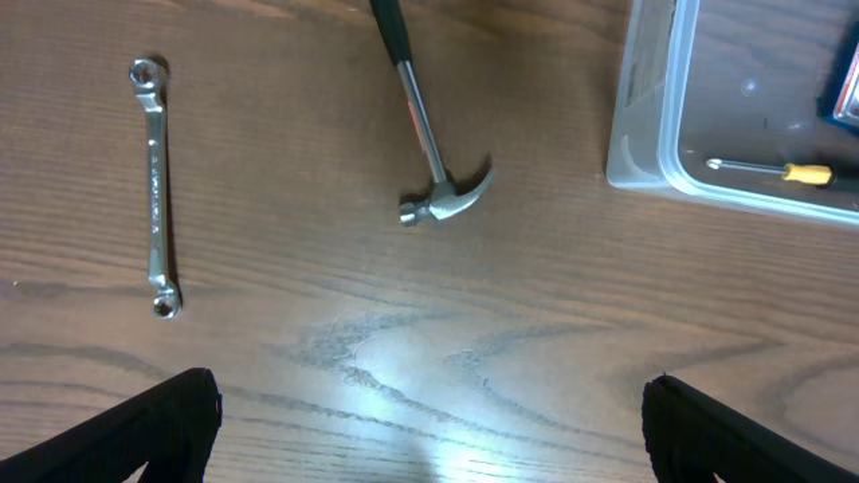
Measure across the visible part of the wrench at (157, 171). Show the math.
True size ≈ 16.8 cm
Endpoints: (147, 59), (172, 316)
Size in pixels = √((172 − 147)² + (316 − 59)²) = 258 px
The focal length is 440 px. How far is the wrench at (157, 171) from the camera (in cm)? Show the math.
Depth = focal length × true size / size in pixels = 440 × 16.8 / 258 = 28.7 cm
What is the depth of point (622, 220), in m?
0.29
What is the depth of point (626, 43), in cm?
28.3
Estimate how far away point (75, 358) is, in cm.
28.8
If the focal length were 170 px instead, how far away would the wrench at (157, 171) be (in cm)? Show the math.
Depth = focal length × true size / size in pixels = 170 × 16.8 / 258 = 11.1 cm
